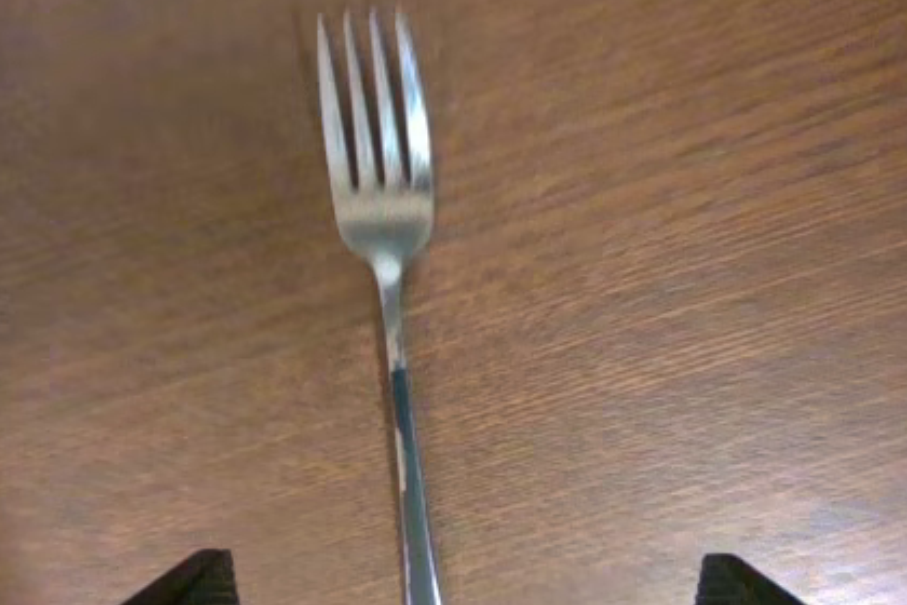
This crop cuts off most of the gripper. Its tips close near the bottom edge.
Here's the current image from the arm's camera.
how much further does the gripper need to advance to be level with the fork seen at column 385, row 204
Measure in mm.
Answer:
98 millimeters
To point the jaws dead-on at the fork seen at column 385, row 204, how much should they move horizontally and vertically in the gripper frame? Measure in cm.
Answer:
left: 1.8 centimeters and up: 2.8 centimeters
